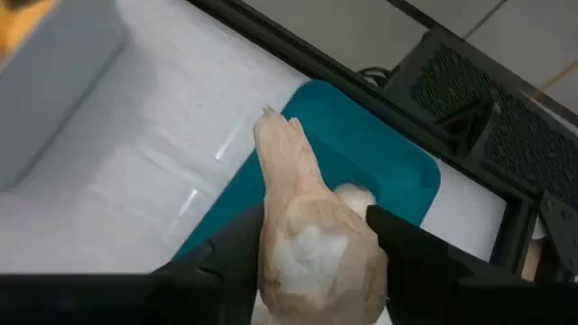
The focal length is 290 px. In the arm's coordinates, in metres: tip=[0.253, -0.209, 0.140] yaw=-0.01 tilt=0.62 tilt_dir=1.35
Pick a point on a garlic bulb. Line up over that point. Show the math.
Garlic bulb: at (302, 227)
Going straight down, the gripper lands at: (319, 214)
Offset right in the image ≈ -0.011 m
Offset up in the image ≈ -0.005 m
Image right, in the arm's axes = (cos(yaw), sin(yaw)) = (cos(-0.01), sin(-0.01)) = (1.000, -0.010)
Image up, in the arm's axes = (-sin(yaw), cos(yaw)) = (0.010, 1.000)
Move = offset right × image right + offset up × image up = -0.011 × (1.000, -0.010) + (-0.005) × (0.010, 1.000) = (-0.011, -0.005) m
New position = tip + move = (0.253, -0.209) + (-0.011, -0.005) = (0.242, -0.214) m
Length of the move = √((-0.011)² + (-0.005)²) = 0.012 m
Lined up already (within 0.02 m)? 0.012 < 0.02, so yes
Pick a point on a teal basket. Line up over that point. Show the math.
Teal basket: at (397, 162)
Going straight down, the gripper lands at: (319, 214)
Offset right in the image ≈ 0.097 m
Offset up in the image ≈ 0.053 m
Image right, in the arm's axes = (cos(yaw), sin(yaw)) = (cos(-0.01), sin(-0.01)) = (1.000, -0.010)
Image up, in the arm's axes = (-sin(yaw), cos(yaw)) = (0.010, 1.000)
Move = offset right × image right + offset up × image up = 0.097 × (1.000, -0.010) + 0.053 × (0.010, 1.000) = (0.098, 0.052) m
New position = tip + move = (0.253, -0.209) + (0.098, 0.052) = (0.351, -0.157) m
Length of the move = √(0.098² + 0.052²) = 0.111 m
Lined up already (within 0.02 m)? 0.111 ≥ 0.02, so no
